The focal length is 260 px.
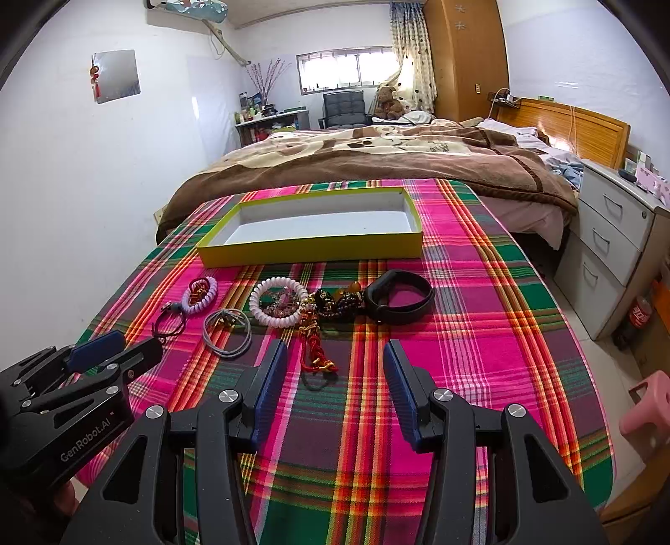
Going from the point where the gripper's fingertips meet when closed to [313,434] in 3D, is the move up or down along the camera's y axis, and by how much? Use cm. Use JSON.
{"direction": "down", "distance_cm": 6.2}

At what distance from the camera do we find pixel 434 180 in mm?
480

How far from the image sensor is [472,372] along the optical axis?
16.4 cm

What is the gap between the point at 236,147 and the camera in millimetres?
2405

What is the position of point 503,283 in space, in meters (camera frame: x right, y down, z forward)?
(0.180, 0.002, 0.230)

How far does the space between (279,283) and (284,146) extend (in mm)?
1203

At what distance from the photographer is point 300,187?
528 millimetres

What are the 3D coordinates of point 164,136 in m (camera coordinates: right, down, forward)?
(-1.249, -1.082, 1.386)

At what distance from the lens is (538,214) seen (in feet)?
2.237

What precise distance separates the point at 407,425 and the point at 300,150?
1.200 metres

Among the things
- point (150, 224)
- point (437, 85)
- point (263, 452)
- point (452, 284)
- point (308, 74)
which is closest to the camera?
point (263, 452)

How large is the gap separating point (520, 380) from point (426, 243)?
0.655ft

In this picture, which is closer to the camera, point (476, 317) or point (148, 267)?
point (476, 317)

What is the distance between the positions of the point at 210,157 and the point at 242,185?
1619mm

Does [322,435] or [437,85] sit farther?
[437,85]

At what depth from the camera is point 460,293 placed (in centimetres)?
23.0

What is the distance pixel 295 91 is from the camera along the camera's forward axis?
241.1 cm

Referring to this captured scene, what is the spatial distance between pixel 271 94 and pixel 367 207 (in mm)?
3025

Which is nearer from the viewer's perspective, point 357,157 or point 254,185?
point 254,185

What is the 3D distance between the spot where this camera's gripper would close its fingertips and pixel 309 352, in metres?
0.072

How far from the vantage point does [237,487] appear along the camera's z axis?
4.3 cm

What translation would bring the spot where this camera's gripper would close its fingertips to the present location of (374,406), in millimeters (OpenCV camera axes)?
(27, 48, 28)

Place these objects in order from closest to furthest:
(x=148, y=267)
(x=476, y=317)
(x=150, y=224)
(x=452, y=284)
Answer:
(x=476, y=317) < (x=452, y=284) < (x=148, y=267) < (x=150, y=224)

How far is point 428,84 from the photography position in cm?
206.4

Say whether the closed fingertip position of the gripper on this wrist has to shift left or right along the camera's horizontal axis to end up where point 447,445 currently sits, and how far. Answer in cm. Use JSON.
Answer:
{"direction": "right", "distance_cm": 3.0}

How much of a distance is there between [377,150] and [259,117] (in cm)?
213.8

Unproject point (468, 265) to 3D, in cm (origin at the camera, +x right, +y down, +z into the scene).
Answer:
(15.1, -1.8, 25.8)
